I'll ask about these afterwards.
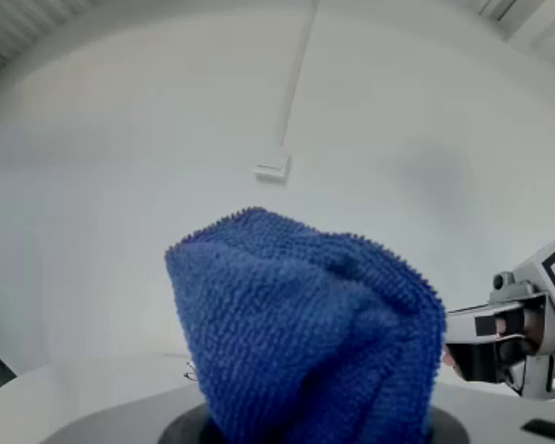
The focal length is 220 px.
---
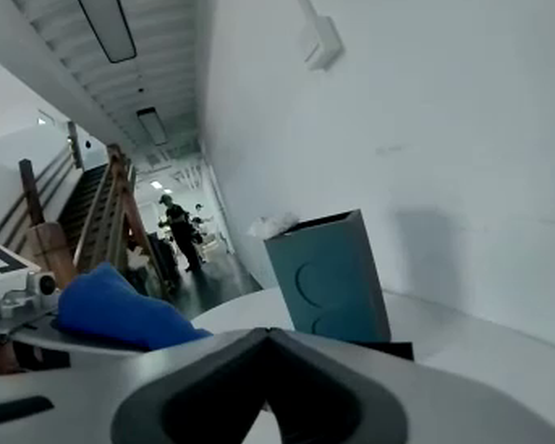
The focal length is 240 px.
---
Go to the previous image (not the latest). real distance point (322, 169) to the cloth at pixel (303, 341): 24 in
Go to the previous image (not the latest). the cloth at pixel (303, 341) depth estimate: 2 in
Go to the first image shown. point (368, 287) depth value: 2 in
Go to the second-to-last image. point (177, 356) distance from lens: 22 in
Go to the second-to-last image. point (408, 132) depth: 24 in
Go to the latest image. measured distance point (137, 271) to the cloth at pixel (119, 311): 105 in
